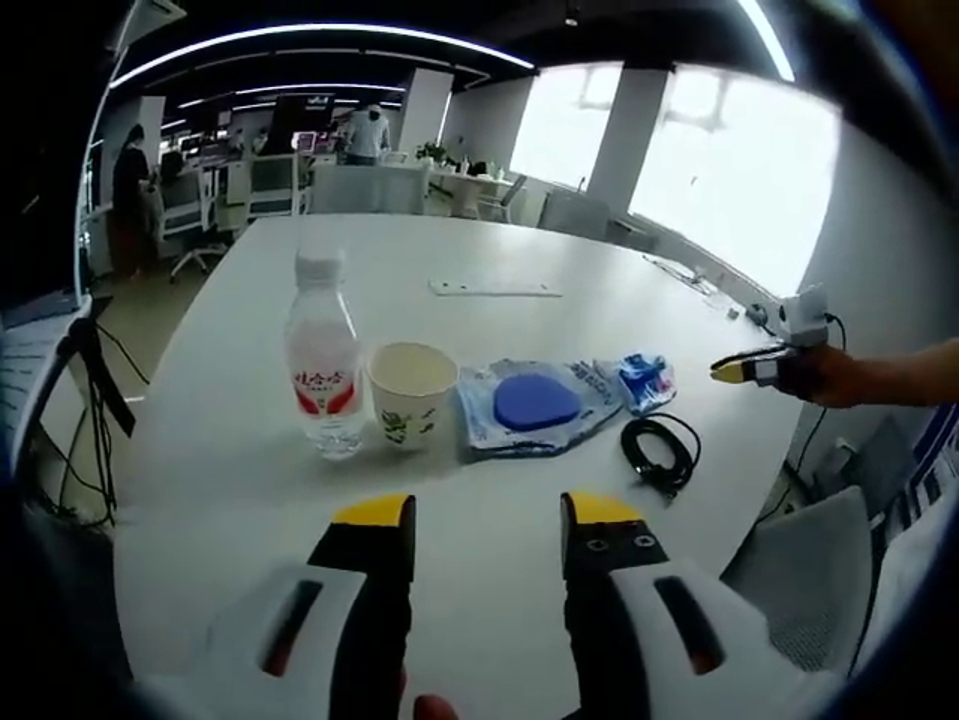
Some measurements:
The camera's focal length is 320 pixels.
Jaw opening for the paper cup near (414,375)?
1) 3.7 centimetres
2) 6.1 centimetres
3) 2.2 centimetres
2)
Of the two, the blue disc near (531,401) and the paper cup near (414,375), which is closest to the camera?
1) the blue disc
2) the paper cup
2)
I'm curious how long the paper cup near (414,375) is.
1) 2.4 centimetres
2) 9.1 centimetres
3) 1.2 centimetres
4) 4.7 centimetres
2)
